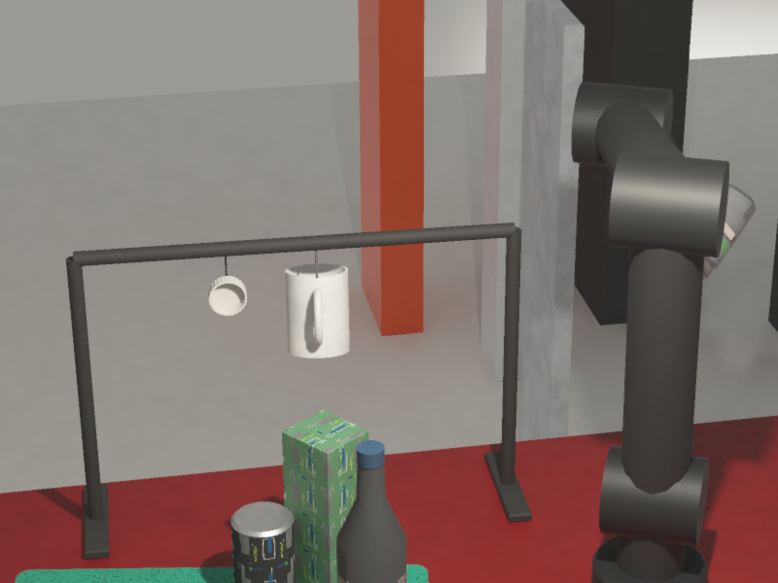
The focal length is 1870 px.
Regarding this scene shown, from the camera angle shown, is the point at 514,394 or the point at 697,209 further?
the point at 514,394

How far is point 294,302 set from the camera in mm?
2298

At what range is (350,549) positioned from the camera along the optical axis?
1.987 meters

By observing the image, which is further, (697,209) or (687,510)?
(687,510)

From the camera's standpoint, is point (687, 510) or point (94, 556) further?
point (94, 556)

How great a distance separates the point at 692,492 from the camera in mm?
2140

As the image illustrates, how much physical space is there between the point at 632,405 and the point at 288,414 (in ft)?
7.949

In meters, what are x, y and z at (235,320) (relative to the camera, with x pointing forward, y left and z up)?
(4.921, 0.403, -0.076)

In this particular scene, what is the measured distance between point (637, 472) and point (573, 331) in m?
2.714

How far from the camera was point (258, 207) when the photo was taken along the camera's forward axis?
18.353 ft

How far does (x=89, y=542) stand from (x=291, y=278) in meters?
0.416

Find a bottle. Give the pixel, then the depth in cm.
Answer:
(371,527), 197.9 cm

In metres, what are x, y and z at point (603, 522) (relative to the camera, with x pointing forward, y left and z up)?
(2.176, -0.250, -0.269)

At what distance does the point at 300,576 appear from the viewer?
2249 mm

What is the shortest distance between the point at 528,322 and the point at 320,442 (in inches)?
71.40

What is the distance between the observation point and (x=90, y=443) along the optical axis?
2.323 m

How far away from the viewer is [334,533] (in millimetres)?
2188

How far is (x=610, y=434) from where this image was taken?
258.1 cm

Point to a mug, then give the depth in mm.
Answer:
(317, 310), 2253 mm
